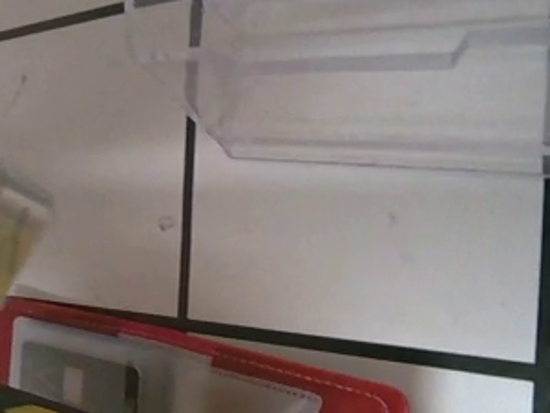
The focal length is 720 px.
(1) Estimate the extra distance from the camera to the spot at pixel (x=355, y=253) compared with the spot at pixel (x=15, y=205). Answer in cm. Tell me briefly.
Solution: 7.6 centimeters farther.
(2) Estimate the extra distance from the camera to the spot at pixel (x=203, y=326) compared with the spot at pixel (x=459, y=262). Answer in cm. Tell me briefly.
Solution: 3.7 centimeters farther.
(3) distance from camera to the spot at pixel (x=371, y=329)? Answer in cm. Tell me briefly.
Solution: It's about 18.2 centimeters away.
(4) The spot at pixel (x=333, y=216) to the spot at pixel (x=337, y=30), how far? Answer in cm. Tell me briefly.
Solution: That's roughly 4.7 centimeters.
